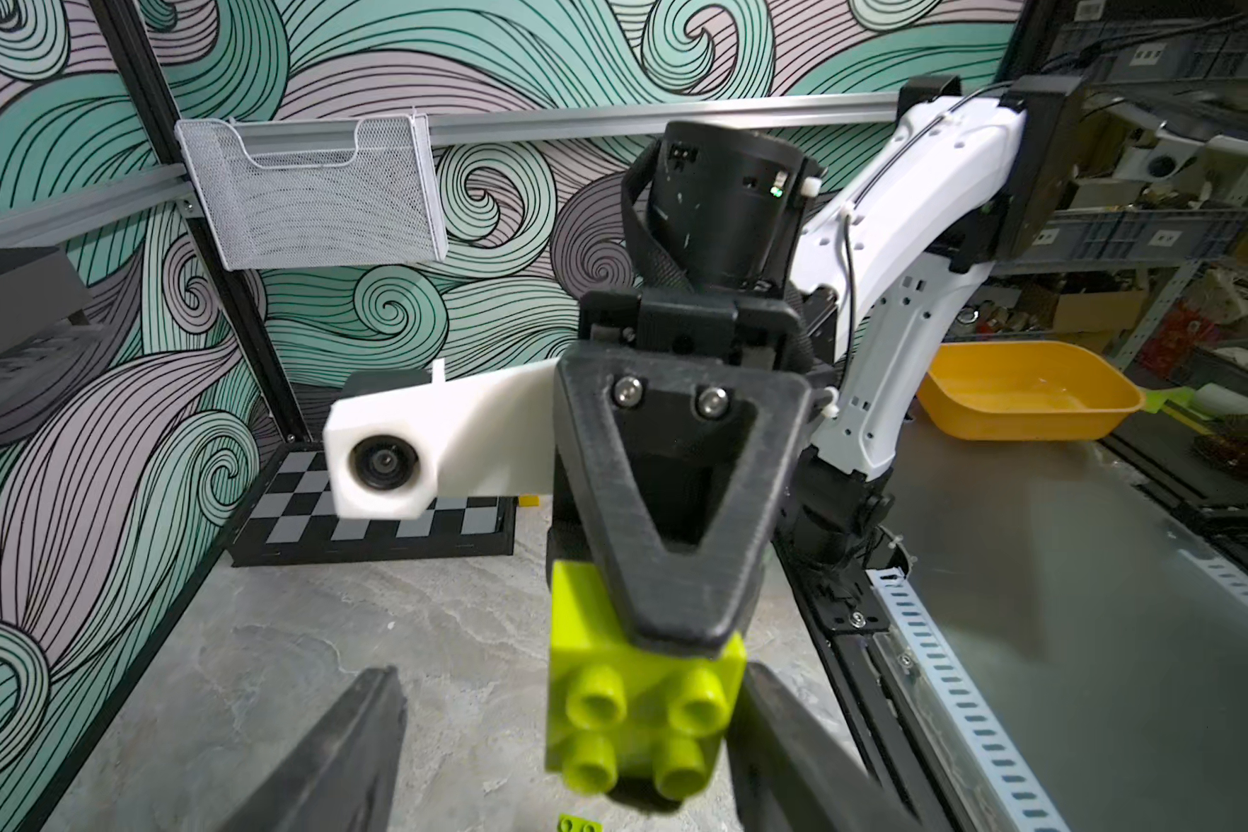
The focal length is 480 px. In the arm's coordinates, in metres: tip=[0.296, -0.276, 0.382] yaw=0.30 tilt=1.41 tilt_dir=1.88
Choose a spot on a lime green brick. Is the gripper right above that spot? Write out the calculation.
Lime green brick: at (640, 717)
Going straight down, the gripper lands at: (560, 684)
Offset right in the image ~ 0.015 m
Offset up in the image ~ -0.010 m
Image right, in the arm's axes = (cos(yaw), sin(yaw)) = (cos(0.30), sin(0.30)) = (0.955, 0.296)
Image up, in the arm's axes = (-sin(yaw), cos(yaw)) = (-0.296, 0.955)
Move = offset right * image right + offset up * image up = 0.015 * (0.955, 0.296) + (-0.010) * (-0.296, 0.955) = (0.017, -0.005) m
Target = tip + move = (0.296, -0.276) + (0.017, -0.005) = (0.313, -0.281) m
Length of the move = sqrt(0.017**2 + (-0.005)**2) = 0.018 m
Lined up (within 0.02 m)? 0.018 < 0.02, so yes
